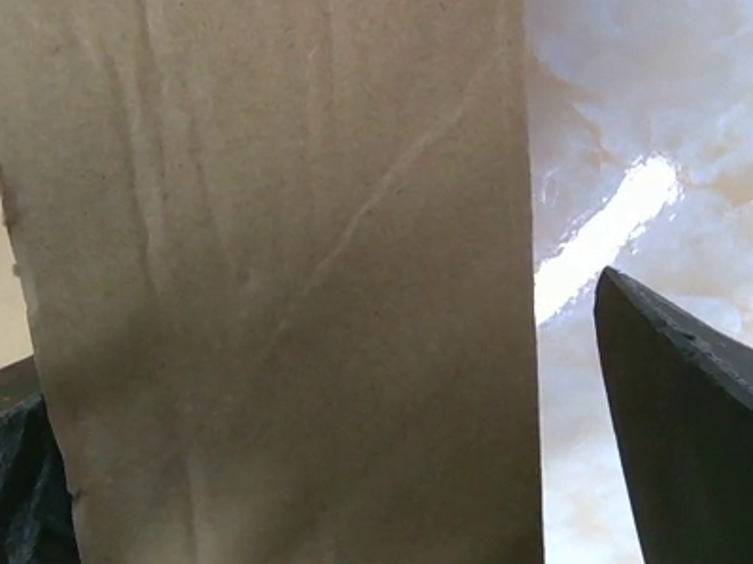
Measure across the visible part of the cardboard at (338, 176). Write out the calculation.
Actual size: about 5.7 cm
Edges: (2, 189), (526, 169)
Size in the image = sqrt((526 - 2)^2 + (189 - 169)^2) = 524 px
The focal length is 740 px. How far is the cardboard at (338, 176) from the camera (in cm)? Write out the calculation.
Depth = focal length * actual size / size in the image = 740 * 5.7 / 524 = 8.0 cm
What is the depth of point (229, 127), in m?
0.08
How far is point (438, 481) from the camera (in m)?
0.09
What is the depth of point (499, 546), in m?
0.10
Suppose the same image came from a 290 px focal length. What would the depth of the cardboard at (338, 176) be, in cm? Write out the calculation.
Depth = focal length * actual size / size in the image = 290 * 5.7 / 524 = 3.2 cm
